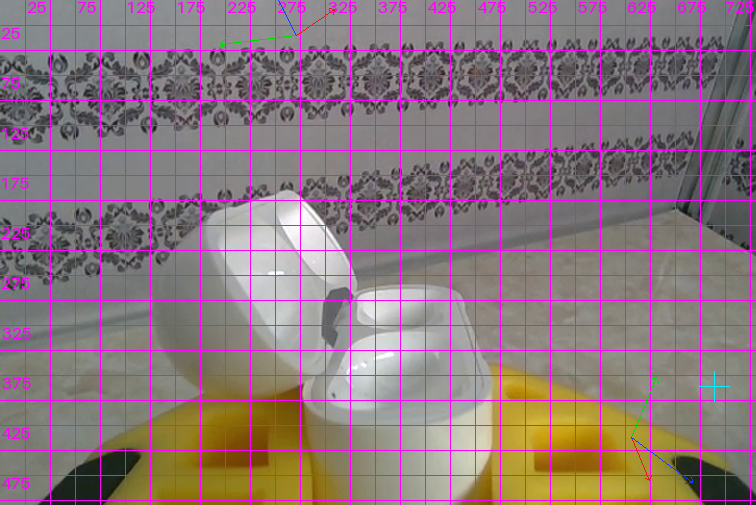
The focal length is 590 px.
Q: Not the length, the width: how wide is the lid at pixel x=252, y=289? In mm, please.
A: 21 mm
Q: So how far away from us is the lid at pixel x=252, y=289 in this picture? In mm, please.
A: 67 mm
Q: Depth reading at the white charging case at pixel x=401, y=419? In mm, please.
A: 60 mm
